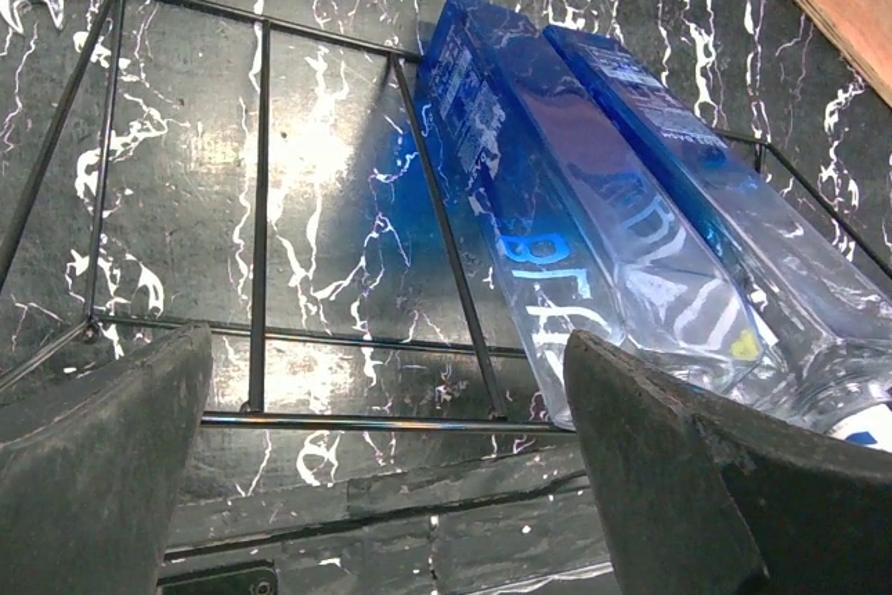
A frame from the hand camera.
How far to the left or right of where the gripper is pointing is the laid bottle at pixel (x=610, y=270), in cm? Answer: Right 7.6 centimetres.
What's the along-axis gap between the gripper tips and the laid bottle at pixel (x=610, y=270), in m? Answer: ~0.048 metres.
